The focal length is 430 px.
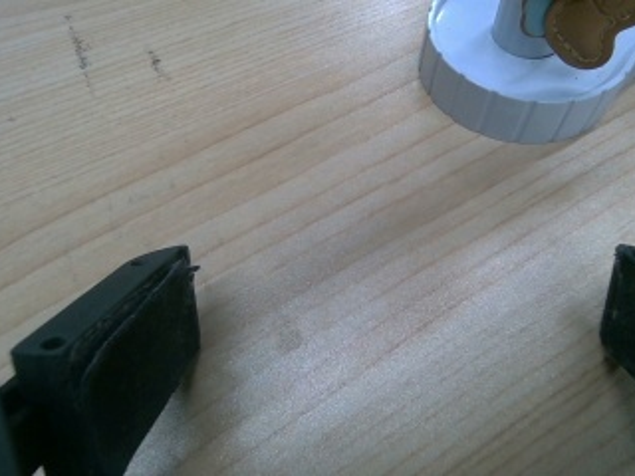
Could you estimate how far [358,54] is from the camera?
0.136m

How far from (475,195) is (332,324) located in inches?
1.95

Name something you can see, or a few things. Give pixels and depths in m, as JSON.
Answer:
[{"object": "brown tag", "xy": [616, 24], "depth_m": 0.089}]

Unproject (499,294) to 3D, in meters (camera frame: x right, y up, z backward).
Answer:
(0.042, -0.013, -0.096)

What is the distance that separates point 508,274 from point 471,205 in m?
0.020

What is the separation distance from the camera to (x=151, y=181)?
119 mm

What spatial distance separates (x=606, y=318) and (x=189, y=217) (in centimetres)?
9.8

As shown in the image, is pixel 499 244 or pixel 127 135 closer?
pixel 499 244

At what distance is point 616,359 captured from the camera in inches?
3.41

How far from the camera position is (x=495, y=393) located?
87 mm

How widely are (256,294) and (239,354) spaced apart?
1.4 centimetres

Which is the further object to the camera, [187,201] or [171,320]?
[187,201]

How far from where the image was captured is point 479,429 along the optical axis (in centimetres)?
8.4

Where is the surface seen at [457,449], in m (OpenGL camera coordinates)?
(0.028, -0.042, -0.083)

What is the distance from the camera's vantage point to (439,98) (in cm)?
12.0

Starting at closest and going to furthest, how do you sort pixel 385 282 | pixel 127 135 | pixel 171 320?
pixel 171 320, pixel 385 282, pixel 127 135

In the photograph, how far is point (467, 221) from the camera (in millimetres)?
105

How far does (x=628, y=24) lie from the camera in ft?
0.289
